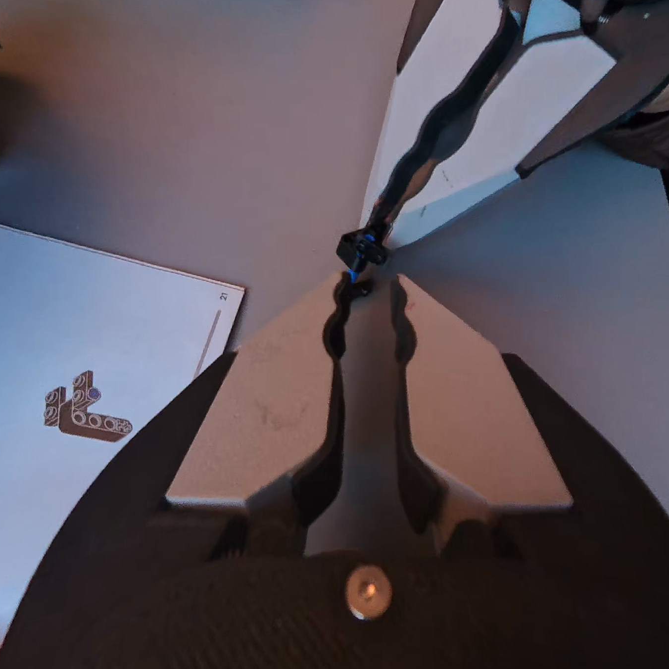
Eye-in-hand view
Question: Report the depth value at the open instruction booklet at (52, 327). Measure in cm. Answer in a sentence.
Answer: The camera is separated from the open instruction booklet at (52, 327) by 15.0 cm.

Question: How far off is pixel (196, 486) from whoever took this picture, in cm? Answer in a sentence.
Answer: From the viewpoint of this photo, pixel (196, 486) is 7.0 cm away.

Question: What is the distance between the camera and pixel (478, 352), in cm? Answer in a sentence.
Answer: Pixel (478, 352) has a depth from the camera of 9.3 cm.

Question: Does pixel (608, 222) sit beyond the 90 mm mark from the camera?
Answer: Yes

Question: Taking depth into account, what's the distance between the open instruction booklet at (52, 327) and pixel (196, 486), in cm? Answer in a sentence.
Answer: The actual distance between the open instruction booklet at (52, 327) and pixel (196, 486) is close to 11.2 cm.

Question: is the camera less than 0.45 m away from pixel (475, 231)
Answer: Yes

